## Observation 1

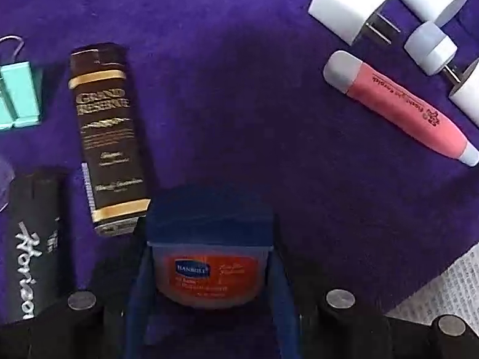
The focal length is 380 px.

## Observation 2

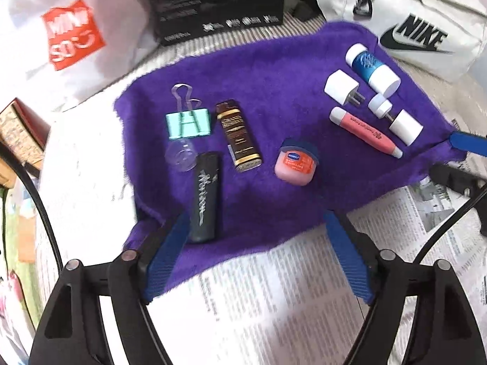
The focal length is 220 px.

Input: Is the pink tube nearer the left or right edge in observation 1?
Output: right
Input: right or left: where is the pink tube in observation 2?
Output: right
